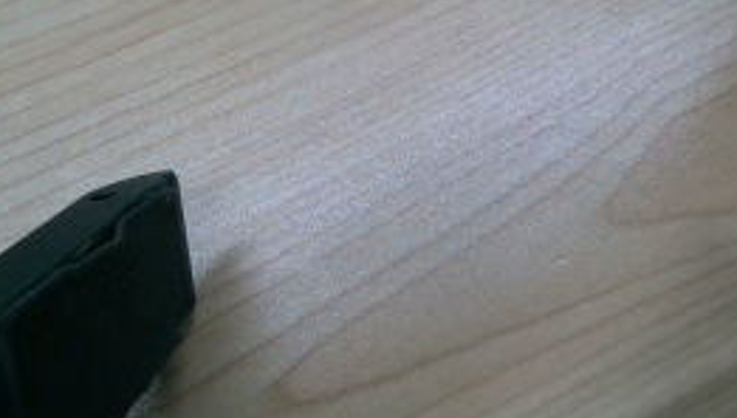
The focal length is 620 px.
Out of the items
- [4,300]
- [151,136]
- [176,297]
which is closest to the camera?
[4,300]

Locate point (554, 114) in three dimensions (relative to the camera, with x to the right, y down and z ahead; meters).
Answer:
(0.034, -0.017, 0.109)

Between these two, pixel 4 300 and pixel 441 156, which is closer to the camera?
pixel 4 300

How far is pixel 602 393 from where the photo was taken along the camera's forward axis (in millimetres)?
91

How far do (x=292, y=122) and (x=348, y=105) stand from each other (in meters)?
0.011

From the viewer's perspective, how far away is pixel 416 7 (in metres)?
0.120

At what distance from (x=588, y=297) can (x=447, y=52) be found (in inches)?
2.06

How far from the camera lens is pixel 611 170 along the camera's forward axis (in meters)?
0.104

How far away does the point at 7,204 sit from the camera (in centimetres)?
11.2

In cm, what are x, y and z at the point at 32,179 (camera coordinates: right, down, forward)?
(-5.9, -0.5, 11.3)

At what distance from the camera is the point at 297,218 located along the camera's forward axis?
0.106 meters

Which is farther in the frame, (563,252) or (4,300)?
(563,252)

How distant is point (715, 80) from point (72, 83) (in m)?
0.122

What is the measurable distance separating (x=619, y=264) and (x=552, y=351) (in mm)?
19

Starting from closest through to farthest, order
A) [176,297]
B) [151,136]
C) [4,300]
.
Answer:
[4,300], [176,297], [151,136]

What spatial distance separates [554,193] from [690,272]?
2.5cm

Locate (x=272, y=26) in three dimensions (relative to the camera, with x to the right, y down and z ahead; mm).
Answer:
(-19, -36, 121)

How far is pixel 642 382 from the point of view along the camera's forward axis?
91 mm

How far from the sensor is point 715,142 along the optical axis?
0.104m

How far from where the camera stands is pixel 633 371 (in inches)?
3.62

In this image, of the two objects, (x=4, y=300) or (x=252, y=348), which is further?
(x=252, y=348)

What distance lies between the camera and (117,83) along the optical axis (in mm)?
119
